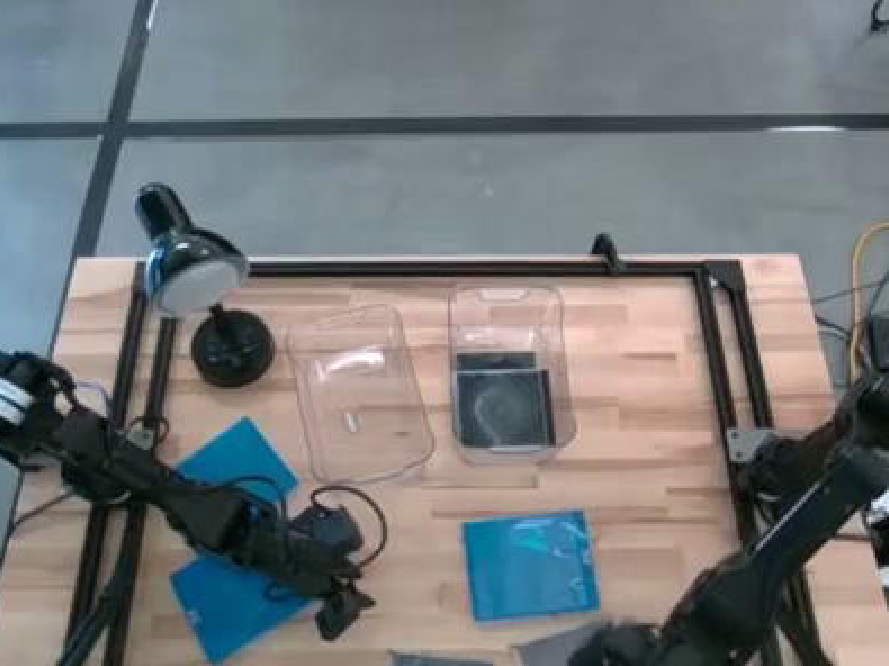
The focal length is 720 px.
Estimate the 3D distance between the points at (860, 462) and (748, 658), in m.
0.220
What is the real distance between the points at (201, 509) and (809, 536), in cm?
60.0
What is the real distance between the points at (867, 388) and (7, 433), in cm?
81.7
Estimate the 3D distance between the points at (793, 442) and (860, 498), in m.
0.260
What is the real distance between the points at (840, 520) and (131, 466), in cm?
67.1
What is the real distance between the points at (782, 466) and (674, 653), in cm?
30.3
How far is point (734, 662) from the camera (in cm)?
70.1
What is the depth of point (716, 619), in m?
0.699
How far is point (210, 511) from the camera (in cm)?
76.8
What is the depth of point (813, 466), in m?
0.835
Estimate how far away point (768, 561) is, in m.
0.679
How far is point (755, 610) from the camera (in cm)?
68.4
